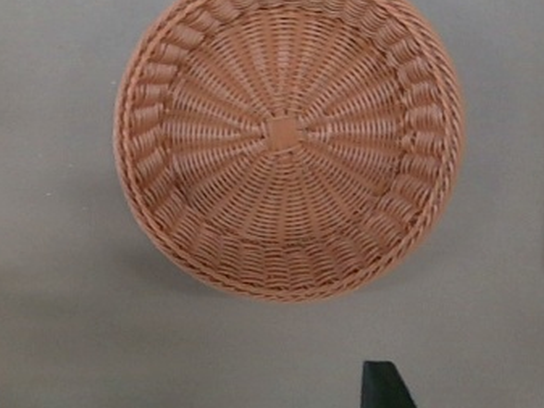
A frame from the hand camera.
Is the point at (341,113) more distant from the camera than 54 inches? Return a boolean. False
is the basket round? Yes, it's round.
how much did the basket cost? Can't tell from the photo.
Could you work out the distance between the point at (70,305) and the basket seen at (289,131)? Approx. 10.9 inches
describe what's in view A round, brownish-orange woven basket sits on a plain grey surface, with a dark gripper tip poking in at the bottom edge.
